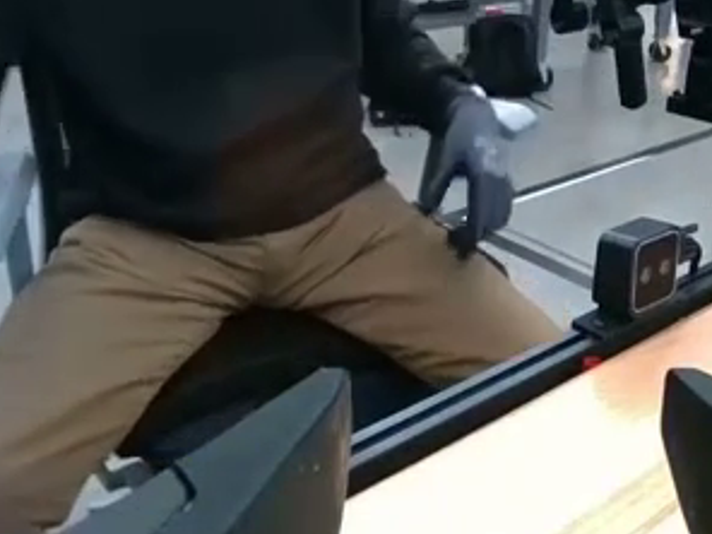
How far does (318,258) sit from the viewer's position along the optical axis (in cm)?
93.0

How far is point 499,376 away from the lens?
1.327ft

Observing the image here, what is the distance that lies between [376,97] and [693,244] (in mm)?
549

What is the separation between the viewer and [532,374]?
0.40 metres

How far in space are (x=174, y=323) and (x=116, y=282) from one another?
7.1cm

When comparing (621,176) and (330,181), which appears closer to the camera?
(330,181)

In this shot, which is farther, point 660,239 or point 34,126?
point 34,126

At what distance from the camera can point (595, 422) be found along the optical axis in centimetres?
36.9

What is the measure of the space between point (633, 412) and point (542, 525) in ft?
0.31

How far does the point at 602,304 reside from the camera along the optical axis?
0.44 m

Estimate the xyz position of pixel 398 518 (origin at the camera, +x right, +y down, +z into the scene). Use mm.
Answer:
(18, 103, 321)

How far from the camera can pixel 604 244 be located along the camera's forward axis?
434 mm

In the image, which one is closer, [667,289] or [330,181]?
[667,289]

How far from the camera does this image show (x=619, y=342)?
0.43 metres

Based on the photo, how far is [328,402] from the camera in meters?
0.09

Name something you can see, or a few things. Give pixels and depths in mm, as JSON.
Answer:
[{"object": "person", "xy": [210, 128], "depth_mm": 842}]

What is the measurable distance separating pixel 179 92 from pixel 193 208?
12.8 cm

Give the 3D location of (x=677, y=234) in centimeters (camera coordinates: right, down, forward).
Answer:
(18.7, -1.9, 43.8)
